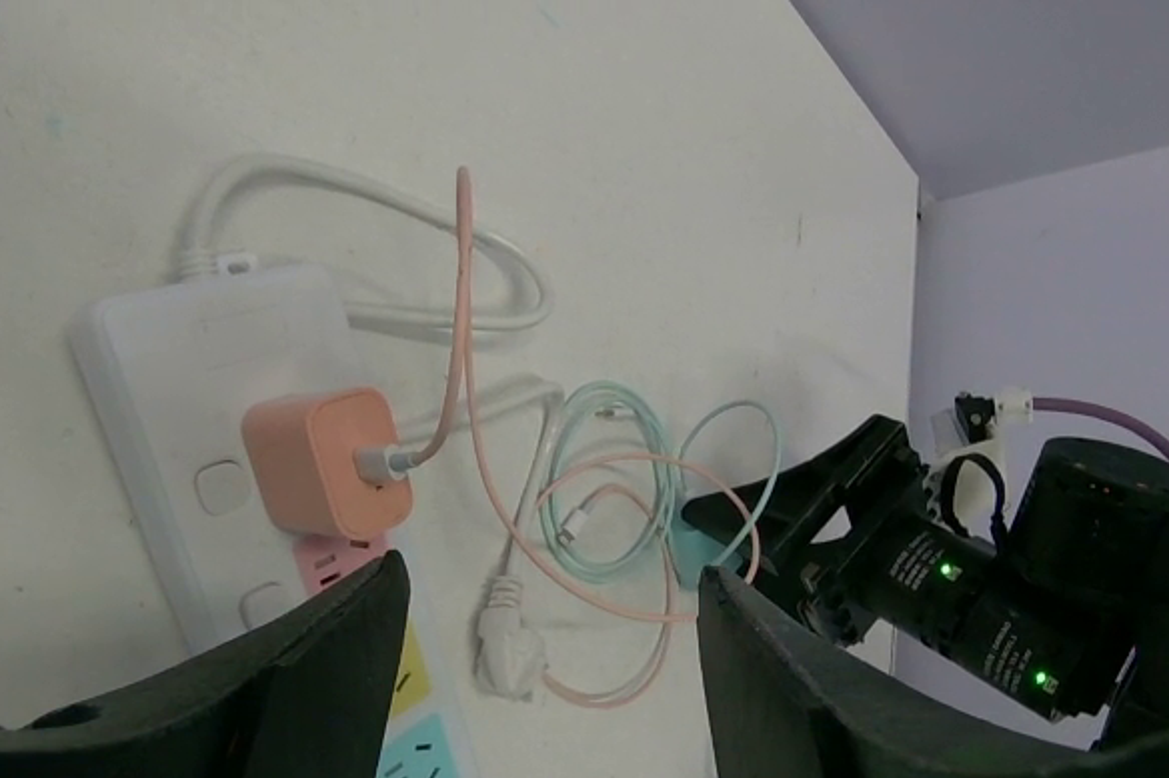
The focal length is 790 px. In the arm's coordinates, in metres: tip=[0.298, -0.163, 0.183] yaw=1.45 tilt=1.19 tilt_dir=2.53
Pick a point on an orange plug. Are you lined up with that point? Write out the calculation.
Orange plug: pixel (325, 461)
Where the gripper would land if lowered vertically: (222, 562)
Offset right in the image ≈ 0.007 m
Offset up in the image ≈ 0.029 m
Image right, in the arm's axes = (cos(yaw), sin(yaw)) = (cos(1.45), sin(1.45)) = (0.121, 0.993)
Image up, in the arm's axes = (-sin(yaw), cos(yaw)) = (-0.993, 0.121)
Move = offset right × image right + offset up × image up = 0.007 × (0.121, 0.993) + 0.029 × (-0.993, 0.121) = (-0.028, 0.010) m
Goal = tip + move = (0.298, -0.163) + (-0.028, 0.010) = (0.270, -0.153) m
Length of the move = √((-0.028)² + 0.010²) = 0.030 m
Lined up (within 0.02 m)? 0.030 ≥ 0.02, so no
